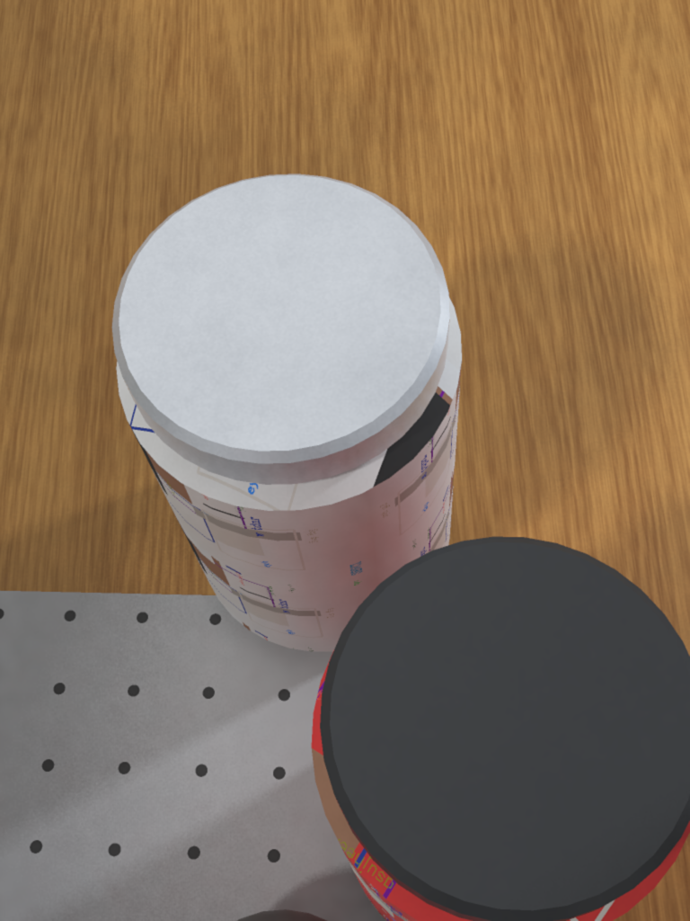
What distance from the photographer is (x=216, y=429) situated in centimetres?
24.5

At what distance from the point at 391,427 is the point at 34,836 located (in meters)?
0.190

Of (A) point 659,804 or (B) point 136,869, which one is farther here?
(B) point 136,869

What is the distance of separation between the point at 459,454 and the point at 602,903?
8.35 inches

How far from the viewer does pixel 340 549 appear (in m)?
0.285

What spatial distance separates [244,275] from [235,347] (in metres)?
0.019

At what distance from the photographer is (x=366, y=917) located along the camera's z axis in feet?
1.102

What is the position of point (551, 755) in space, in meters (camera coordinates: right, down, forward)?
(0.038, 0.054, 0.210)

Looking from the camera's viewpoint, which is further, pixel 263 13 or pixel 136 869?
pixel 263 13

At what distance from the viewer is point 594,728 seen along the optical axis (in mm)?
212

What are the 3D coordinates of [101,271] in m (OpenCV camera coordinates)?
(-0.093, -0.072, 0.438)

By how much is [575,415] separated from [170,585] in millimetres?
150

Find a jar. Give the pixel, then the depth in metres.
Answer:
(506, 737), 0.212 metres

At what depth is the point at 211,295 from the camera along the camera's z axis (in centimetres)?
26.0

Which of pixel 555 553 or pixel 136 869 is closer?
pixel 555 553

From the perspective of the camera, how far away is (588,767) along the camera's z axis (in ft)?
0.685

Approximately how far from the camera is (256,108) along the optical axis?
0.467 m

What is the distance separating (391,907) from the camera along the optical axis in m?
0.235
